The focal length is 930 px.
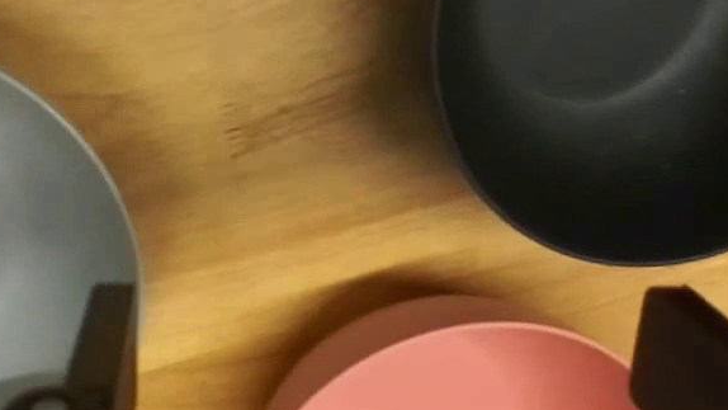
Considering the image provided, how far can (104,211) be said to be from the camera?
0.970ft

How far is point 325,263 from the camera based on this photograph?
380 mm

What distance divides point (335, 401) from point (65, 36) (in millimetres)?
190

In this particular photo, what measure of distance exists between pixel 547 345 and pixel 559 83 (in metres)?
0.10

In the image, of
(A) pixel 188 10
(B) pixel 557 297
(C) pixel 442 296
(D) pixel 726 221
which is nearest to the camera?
(A) pixel 188 10

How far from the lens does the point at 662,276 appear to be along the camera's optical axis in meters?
0.42

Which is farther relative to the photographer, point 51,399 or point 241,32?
point 241,32

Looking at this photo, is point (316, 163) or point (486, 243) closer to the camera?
point (316, 163)

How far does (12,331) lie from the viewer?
0.34 m

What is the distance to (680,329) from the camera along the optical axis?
15.5 cm

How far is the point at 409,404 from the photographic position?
0.41 meters

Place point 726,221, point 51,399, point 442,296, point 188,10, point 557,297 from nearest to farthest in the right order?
point 51,399 < point 188,10 < point 726,221 < point 442,296 < point 557,297

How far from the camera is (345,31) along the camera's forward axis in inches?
13.61

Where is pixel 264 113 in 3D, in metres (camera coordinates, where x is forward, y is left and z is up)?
(0.349, 0.038, 0.034)

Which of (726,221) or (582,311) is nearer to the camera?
(726,221)

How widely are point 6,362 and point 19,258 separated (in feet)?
0.14

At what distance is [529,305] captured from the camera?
0.41 metres

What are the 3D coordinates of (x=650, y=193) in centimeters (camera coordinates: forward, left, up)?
(36.3, -10.3, 0.4)

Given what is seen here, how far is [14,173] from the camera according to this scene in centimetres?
32.3

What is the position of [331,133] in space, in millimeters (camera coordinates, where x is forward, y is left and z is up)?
(359, 13, 27)

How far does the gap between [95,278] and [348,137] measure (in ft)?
0.36

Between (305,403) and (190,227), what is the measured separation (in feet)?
0.27

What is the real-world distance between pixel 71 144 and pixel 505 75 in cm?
16.5
